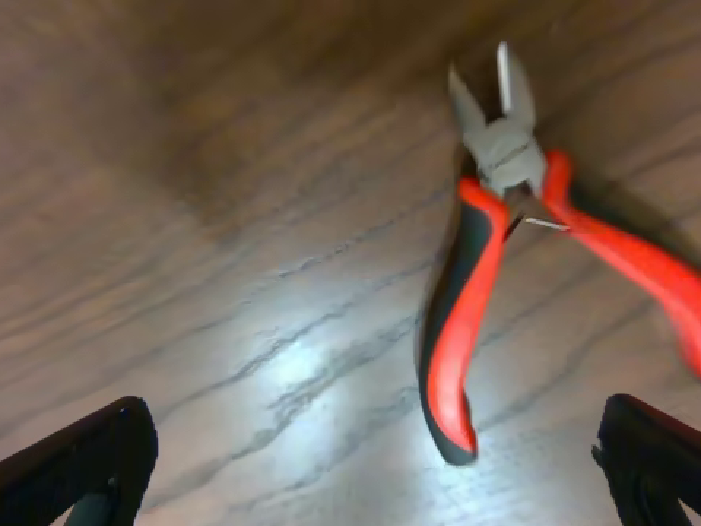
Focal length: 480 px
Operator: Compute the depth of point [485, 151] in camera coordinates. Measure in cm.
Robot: That's 10.5 cm.
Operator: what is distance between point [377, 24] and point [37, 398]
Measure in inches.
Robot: Around 5.8 in.
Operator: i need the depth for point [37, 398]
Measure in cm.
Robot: 14.9 cm from the camera.
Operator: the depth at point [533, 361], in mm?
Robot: Its depth is about 134 mm.
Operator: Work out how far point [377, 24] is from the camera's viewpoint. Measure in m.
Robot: That's 0.105 m.
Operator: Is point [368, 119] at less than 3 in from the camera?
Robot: no
